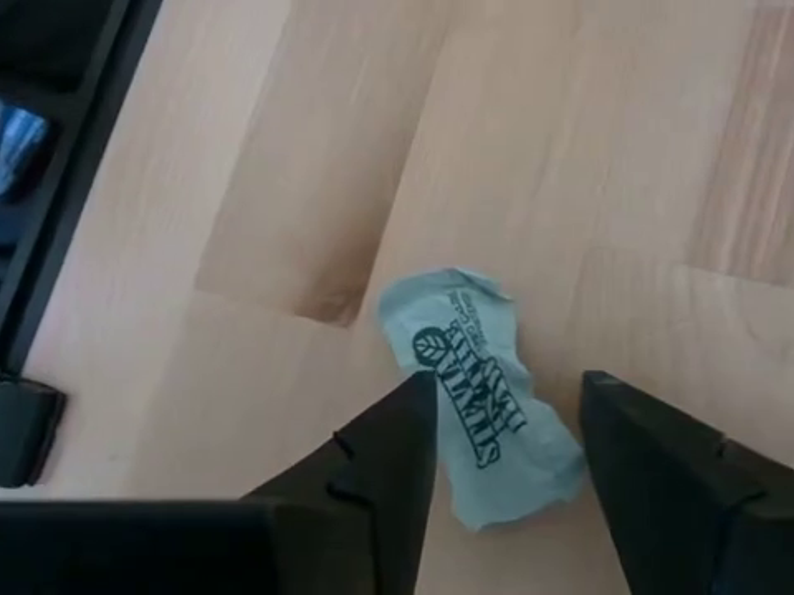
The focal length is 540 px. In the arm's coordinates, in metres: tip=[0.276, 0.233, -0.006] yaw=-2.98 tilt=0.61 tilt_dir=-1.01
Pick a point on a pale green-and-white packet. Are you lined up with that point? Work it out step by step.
Pale green-and-white packet: pixel (478, 405)
Where the gripper would land if lowered straight down: (509, 392)
Error right in the image ≈ -0.008 m
Error up in the image ≈ -0.003 m
Image right, in the arm's axes = (cos(yaw), sin(yaw)) = (cos(-2.98), sin(-2.98)) = (-0.987, -0.161)
Image up, in the arm's axes = (-sin(yaw), cos(yaw)) = (0.161, -0.987)
Move = error right × image right + error up × image up = -0.008 × (-0.987, -0.161) + (-0.003) × (0.161, -0.987) = (0.007, 0.004) m
New position = tip + move = (0.276, 0.233) + (0.007, 0.004) = (0.283, 0.237) m
Distance to move = √(0.007² + 0.004²) = 0.008 m
Lined up (within 0.02 m)? 0.008 < 0.02, so yes
